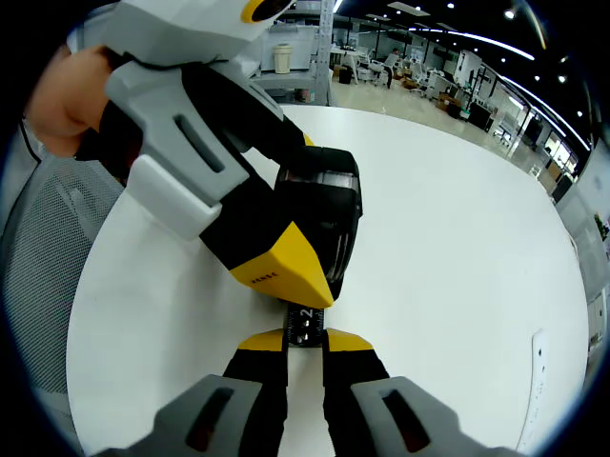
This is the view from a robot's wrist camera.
how far away is point (298, 278) from the camera in this shot
=> Close to 7.4cm.
how far away is point (460, 304) from the camera in this shot
=> Close to 13.6cm.
how far away is point (260, 268) from the camera in this shot
=> Close to 6.8cm.
how far away is point (382, 318) from the camera in this shot
=> Close to 13.3cm.
how far away is point (429, 108) from the camera in this shot
=> Close to 277.3cm.
how far away is point (333, 157) from the camera in this shot
=> Close to 10.0cm.
Camera-to-point (369, 184) range?
=> I'd say 21.2cm.
